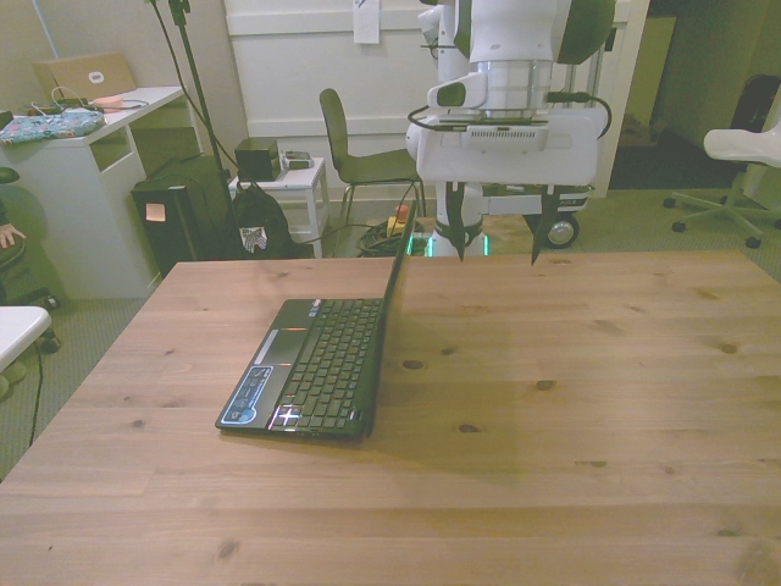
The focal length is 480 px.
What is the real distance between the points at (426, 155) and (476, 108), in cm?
7.8
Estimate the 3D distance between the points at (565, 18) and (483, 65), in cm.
12.7
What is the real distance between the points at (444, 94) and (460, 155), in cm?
6.9
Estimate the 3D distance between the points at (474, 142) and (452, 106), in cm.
4.8
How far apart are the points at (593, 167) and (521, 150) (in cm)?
7.8
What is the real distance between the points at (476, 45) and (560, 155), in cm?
14.5
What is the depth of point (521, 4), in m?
0.453
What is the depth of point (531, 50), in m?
0.471
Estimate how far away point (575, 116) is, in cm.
50.1
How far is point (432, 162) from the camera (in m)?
0.556
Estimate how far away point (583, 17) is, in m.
0.526
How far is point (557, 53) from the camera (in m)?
0.560
